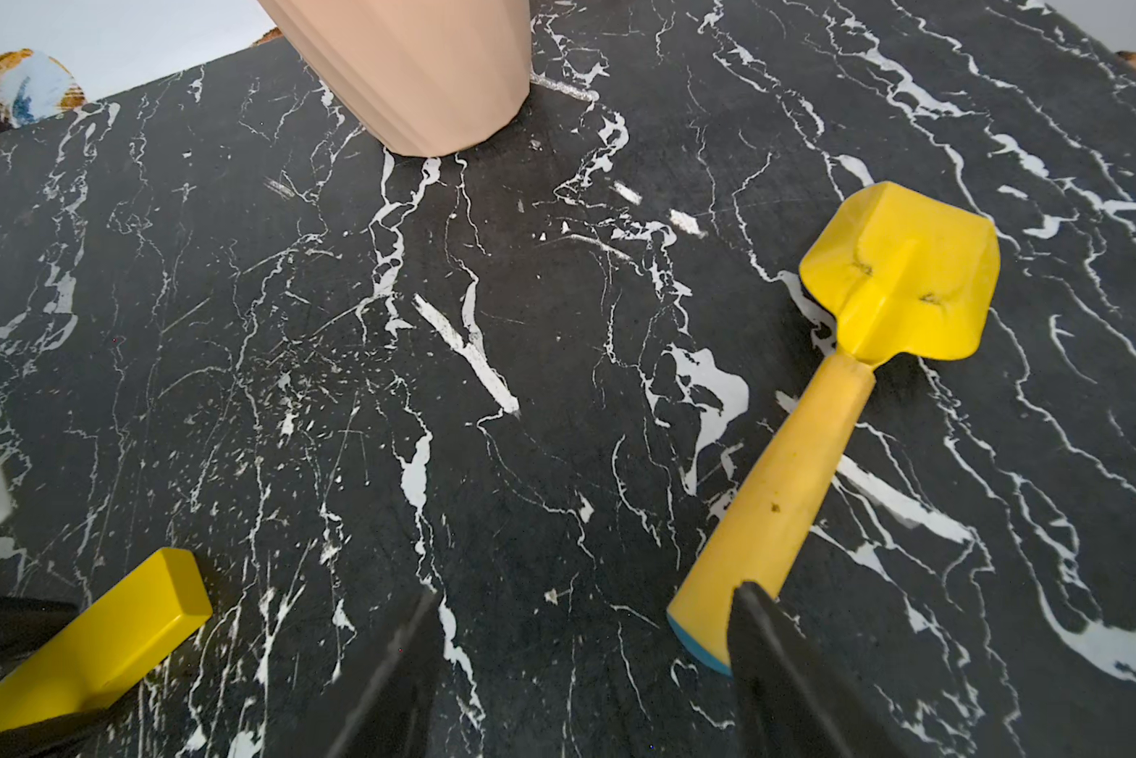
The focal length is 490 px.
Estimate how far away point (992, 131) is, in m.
0.236
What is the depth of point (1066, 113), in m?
0.236
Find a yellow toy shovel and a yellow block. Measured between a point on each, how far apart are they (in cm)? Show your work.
Yellow toy shovel: at (898, 267), depth: about 18.1 cm
Yellow block: at (140, 620), depth: about 17.3 cm
Offset in the image plane: about 29.9 cm
Depth offset = 18.1 - 17.3 = 0.8 cm
Distance = sqrt(offset in the image plane^2 + depth offset^2) = sqrt(29.9^2 + 0.8^2) = 29.9 cm
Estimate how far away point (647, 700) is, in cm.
15.7
